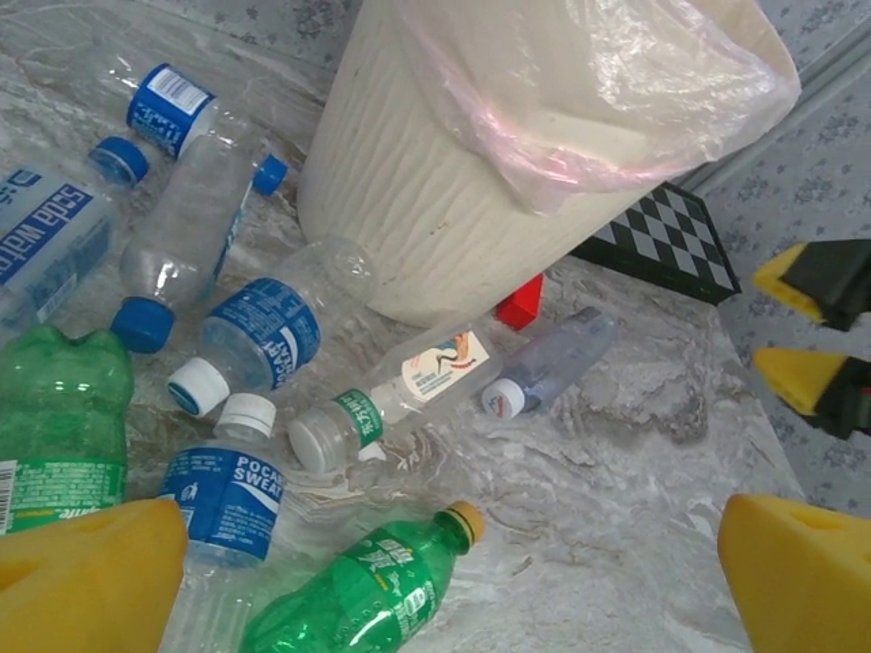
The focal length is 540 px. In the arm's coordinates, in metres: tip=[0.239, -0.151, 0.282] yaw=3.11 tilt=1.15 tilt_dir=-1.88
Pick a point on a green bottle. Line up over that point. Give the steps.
Green bottle: at (361, 592)
Spot straight below the gripper: (200, 640)
Offset right in the image ~ 0.072 m
Offset up in the image ~ 0.024 m
Image right, in the arm's axes = (cos(yaw), sin(yaw)) = (cos(3.11), sin(3.11)) = (-1.000, 0.032)
Image up, in the arm's axes = (-sin(yaw), cos(yaw)) = (-0.032, -1.000)
Move = offset right * image right + offset up * image up = 0.072 * (-1.000, 0.032) + 0.024 * (-0.032, -1.000) = (-0.073, -0.022) m
New position = tip + move = (0.239, -0.151) + (-0.073, -0.022) = (0.166, -0.173) m
Length of the move = sqrt((-0.073)**2 + (-0.022)**2) = 0.076 m
Lined up before the move (within 0.02 m)? 0.076 >= 0.02, so no
